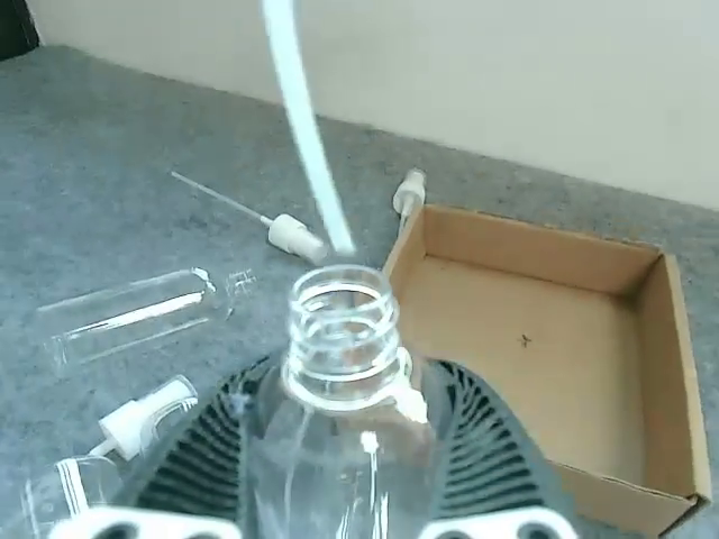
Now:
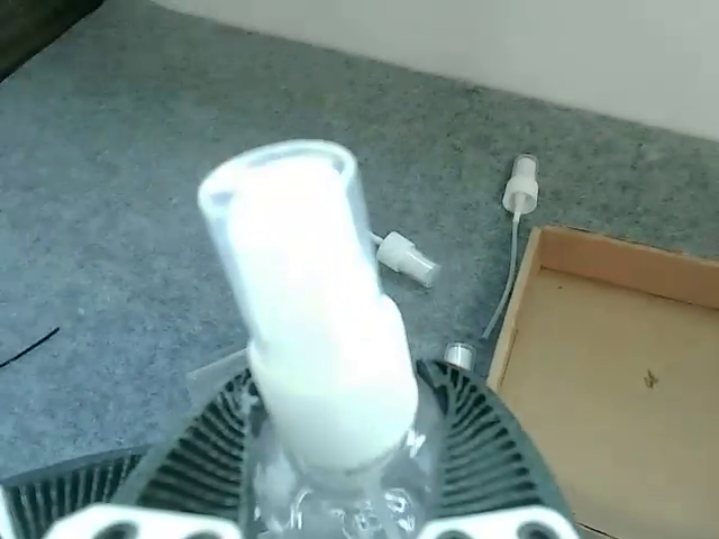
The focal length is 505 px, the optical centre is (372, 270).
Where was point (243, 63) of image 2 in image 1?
[162, 100]
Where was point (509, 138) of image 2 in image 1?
[403, 164]
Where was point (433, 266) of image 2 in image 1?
[321, 244]
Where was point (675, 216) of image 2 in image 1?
[543, 221]
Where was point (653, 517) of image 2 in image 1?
hidden
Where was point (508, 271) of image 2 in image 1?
hidden
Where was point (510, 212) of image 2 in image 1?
[400, 213]
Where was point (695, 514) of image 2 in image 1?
[571, 455]
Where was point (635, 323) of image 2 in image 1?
[509, 298]
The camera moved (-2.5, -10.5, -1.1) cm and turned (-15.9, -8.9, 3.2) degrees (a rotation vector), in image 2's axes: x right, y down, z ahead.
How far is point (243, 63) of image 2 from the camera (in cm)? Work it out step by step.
In image 1: (162, 100)
Lens distortion: small
Corrected for the turn = (162, 100) rotated by (15.9, 8.9, -3.2) degrees = (213, -50)
Parallax in y = -50 − 63 = -113 px
Pixels from centre = -50 − 270 = -320 px
Depth = (focal length × move down − pixels from centre × move ahead) / parallax = (505 × (-10.5) − (-320) × (-1.1)) / (-113) = (-5302.5 − 352) / (-113) = -5654.5 / (-113) = 50.0 cm
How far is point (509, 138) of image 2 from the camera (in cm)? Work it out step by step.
In image 1: (403, 164)
Lens distortion: small
Corrected for the turn = (403, 164) rotated by (15.9, 8.9, -3.2) degrees = (480, -5)
Parallax in y = -5 − 138 = -143 px
Pixels from centre = -5 − 270 = -275 px
Depth = (focal length × move down − pixels from centre × move ahead) / parallax = (505 × (-10.5) − (-275) × (-1.1)) / (-143) = (-5302.5 − 302.5) / (-143) = -5605 / (-143) = 39.2 cm
